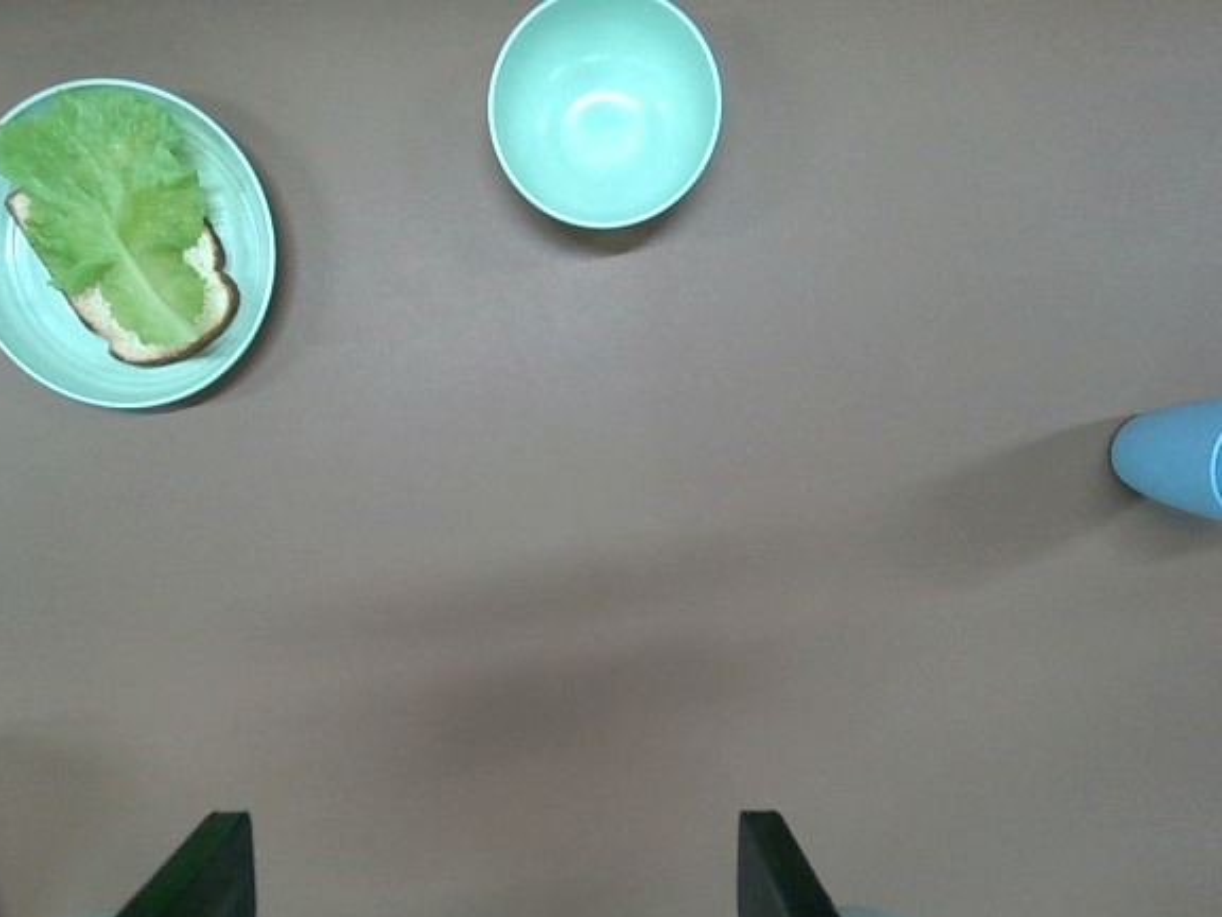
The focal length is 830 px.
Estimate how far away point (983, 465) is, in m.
0.558
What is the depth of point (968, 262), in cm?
53.8
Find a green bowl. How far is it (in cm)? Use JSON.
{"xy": [607, 90], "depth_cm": 51.7}
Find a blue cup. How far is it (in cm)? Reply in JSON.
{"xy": [1163, 455], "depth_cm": 49.9}
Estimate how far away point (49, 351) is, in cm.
53.8
